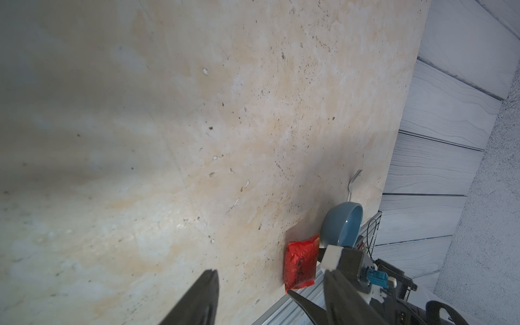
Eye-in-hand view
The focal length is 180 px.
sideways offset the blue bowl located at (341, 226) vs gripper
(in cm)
Close to 13.3 centimetres right.
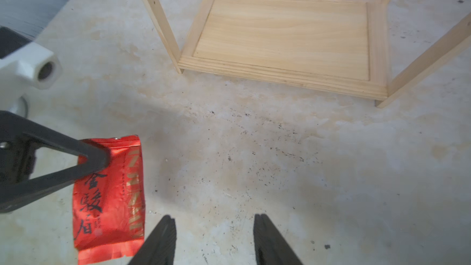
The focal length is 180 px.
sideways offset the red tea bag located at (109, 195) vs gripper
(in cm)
Close to 8.8 centimetres left.
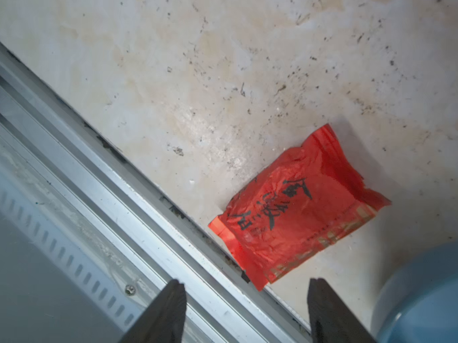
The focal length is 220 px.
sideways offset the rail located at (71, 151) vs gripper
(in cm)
Close to 15.1 centimetres left.
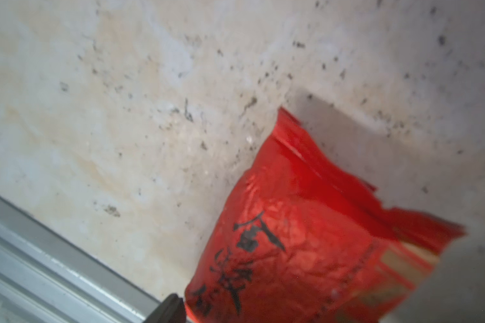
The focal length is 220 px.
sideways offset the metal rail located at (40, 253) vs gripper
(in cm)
Close to 12.3 centimetres left.
